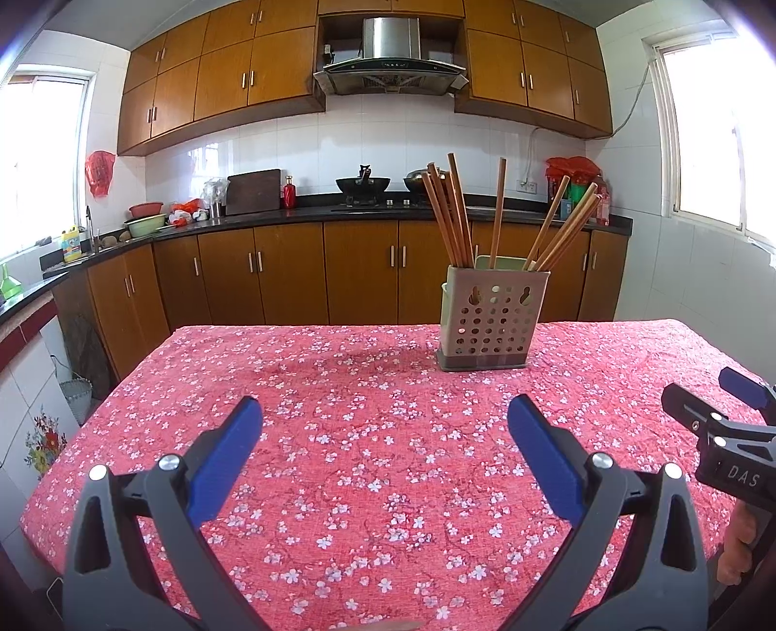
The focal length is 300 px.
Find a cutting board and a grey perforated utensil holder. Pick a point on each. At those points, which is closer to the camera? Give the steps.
Cutting board: pixel (254, 191), depth ≈ 184.1 cm
Grey perforated utensil holder: pixel (491, 309), depth ≈ 36.8 cm
Comparison: 36.8 < 184.1
Closer to the camera: grey perforated utensil holder
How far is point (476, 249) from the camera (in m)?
1.519
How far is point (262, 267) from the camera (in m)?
1.537
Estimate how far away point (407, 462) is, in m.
0.256
